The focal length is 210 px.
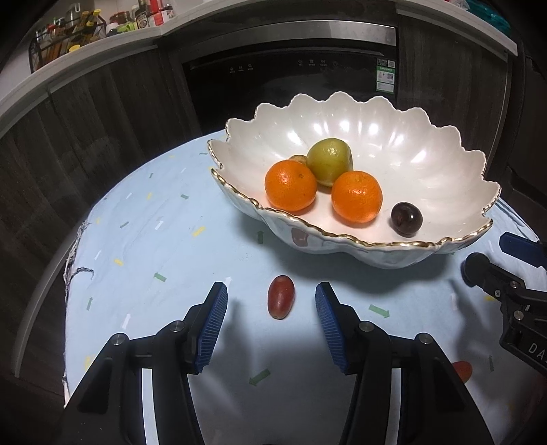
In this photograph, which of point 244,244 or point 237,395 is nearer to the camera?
point 237,395

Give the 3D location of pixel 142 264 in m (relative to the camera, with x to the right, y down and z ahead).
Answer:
(-0.125, 0.031, 0.174)

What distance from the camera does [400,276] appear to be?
0.135 metres

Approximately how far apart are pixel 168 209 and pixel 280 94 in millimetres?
427

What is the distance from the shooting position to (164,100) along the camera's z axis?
0.482 meters

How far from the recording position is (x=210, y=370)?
11.1cm

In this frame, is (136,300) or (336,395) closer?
(336,395)

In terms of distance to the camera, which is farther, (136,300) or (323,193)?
(323,193)

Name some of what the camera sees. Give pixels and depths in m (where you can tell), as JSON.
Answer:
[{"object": "white scalloped bowl", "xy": [444, 170]}, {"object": "red grape tomato", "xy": [280, 297], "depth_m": 0.131}, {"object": "dark cherry", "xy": [406, 219], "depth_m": 0.139}, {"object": "green fruit", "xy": [329, 160], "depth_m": 0.171}]

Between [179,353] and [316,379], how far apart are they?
3.37 inches

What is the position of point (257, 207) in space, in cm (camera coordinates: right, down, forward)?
(-0.7, -1.4, 11.3)

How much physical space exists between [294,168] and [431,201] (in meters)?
0.146

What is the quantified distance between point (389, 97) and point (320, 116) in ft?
0.861

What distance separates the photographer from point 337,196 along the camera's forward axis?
0.157m

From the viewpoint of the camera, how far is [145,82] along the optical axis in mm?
390

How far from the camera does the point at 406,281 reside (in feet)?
0.429

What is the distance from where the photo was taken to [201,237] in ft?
0.621

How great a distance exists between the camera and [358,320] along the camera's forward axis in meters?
0.081
